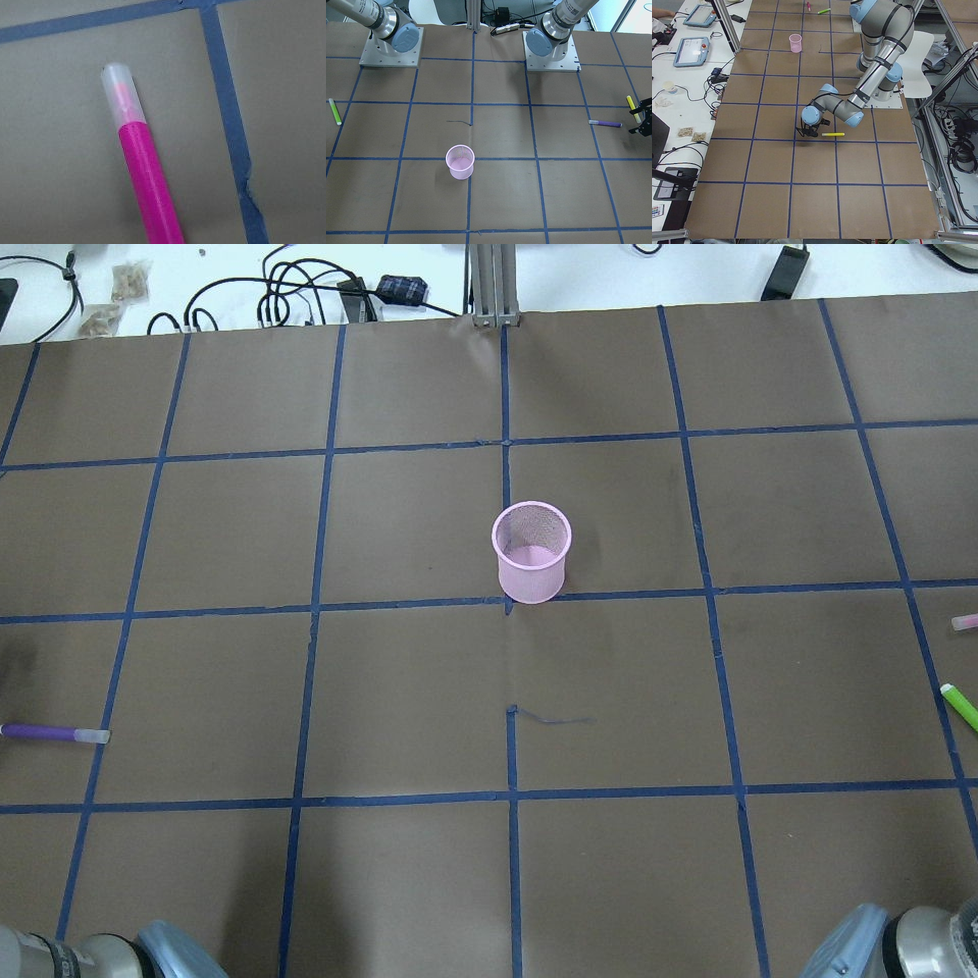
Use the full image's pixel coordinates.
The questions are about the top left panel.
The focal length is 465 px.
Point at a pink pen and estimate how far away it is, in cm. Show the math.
Location: (154, 206)
Edge pixels: (135, 198), (168, 189)
Span in pixels = √((168 - 135)² + (198 - 189)²) = 34 px
Actual span ≈ 1.6 cm
Distance = focal length · actual span / span in pixels = 465 · 1.6 / 34 = 21.9 cm
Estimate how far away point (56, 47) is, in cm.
25.8
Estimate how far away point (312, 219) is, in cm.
21.5
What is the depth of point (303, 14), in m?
0.26
